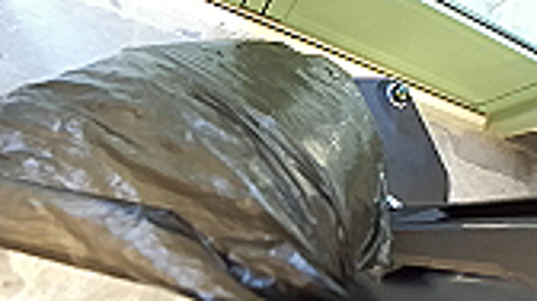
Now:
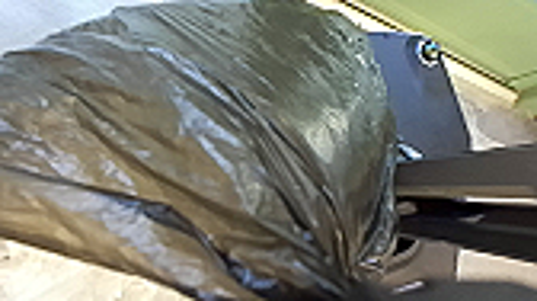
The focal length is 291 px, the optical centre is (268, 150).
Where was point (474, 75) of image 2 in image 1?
[445, 103]
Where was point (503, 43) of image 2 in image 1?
[467, 73]
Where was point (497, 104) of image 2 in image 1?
[469, 128]
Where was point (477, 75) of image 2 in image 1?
[448, 103]
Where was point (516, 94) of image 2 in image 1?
[485, 117]
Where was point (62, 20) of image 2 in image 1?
[35, 81]
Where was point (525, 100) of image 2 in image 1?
[495, 123]
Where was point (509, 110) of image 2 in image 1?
[481, 133]
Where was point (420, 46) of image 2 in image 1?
[389, 91]
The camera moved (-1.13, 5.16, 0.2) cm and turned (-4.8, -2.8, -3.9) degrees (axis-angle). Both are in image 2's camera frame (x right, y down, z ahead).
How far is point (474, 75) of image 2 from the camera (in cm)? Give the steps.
Same point in image 1: (445, 103)
Lens distortion: small
Without the rotation = (445, 103) rotated by (4.8, 2.8, 3.9) degrees = (472, 89)
Shift in y = 89 - 75 = 14 px
Pixels from centre = 89 - 150 = -61 px
Depth = (focal length * move down - pixels from centre * move ahead) / shift = (291 * 5.16 - (-61) * 0.2) / 14 = (1501.56 - (-12.2)) / 14 = 1513.76 / 14 = 108.1 cm
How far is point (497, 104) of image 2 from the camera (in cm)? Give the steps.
Same point in image 1: (469, 128)
Lens distortion: small
Without the rotation = (469, 128) rotated by (4.8, 2.8, 3.9) degrees = (494, 117)
Shift in y = 117 - 104 = 13 px
Pixels from centre = 117 - 150 = -33 px
Depth = (focal length * move down - pixels from centre * move ahead) / shift = (291 * 5.16 - (-33) * 0.2) / 13 = (1501.56 - (-6.6)) / 13 = 1508.16 / 13 = 116.0 cm
